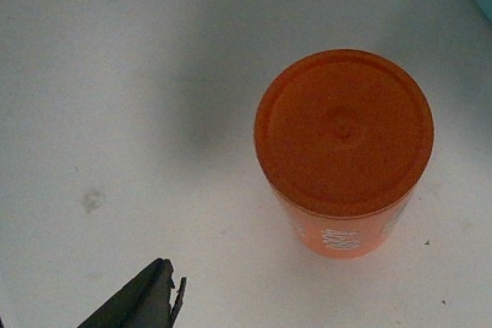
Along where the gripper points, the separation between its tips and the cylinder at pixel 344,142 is 3 cm.
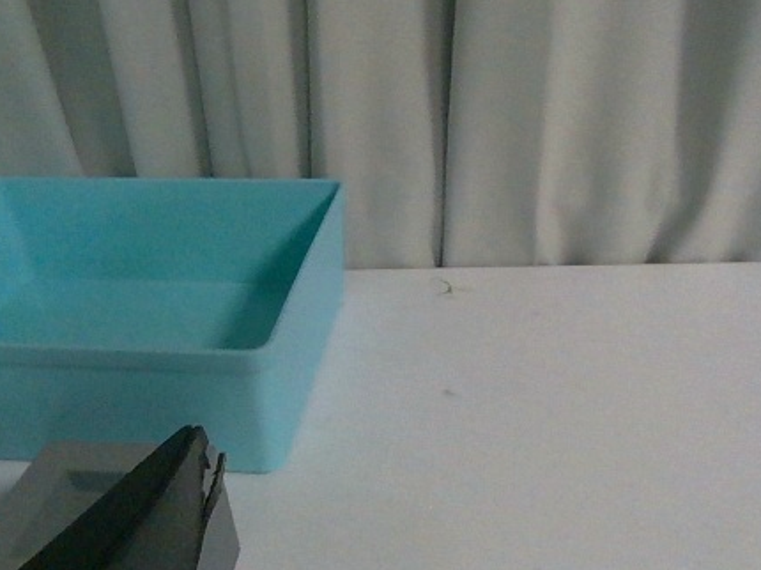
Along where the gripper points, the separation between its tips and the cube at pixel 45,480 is 17 cm.
